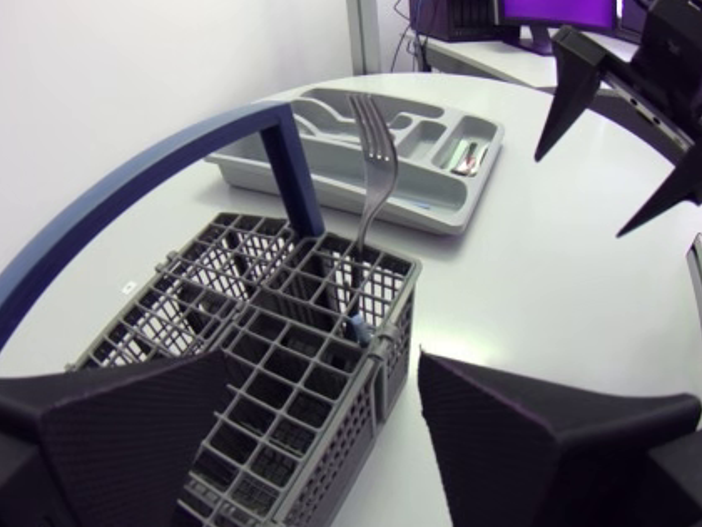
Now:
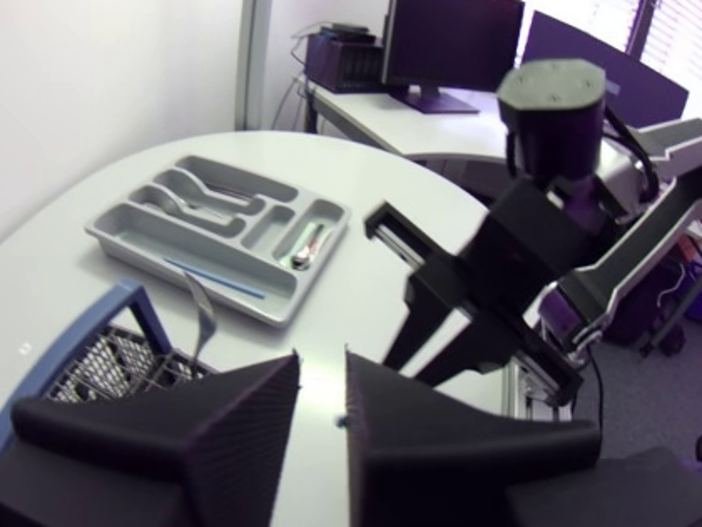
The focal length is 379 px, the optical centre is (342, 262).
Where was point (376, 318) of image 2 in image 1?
[558, 230]
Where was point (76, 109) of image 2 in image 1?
[181, 58]
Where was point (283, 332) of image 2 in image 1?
[460, 240]
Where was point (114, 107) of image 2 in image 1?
[222, 58]
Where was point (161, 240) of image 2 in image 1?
hidden
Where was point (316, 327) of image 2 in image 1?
[494, 241]
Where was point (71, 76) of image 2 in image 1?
[171, 24]
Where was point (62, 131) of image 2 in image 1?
[168, 80]
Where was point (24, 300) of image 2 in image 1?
[130, 239]
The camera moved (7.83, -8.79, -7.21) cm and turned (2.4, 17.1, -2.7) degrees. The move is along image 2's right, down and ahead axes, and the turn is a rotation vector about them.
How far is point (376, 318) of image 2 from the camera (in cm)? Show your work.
Match in image 1: (558, 230)
Lens distortion: too large to triangulate
Depth ≈ 51.9 cm
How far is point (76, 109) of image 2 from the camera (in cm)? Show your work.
Match in image 1: (181, 58)
Lens distortion: too large to triangulate
Depth ≈ 61.7 cm
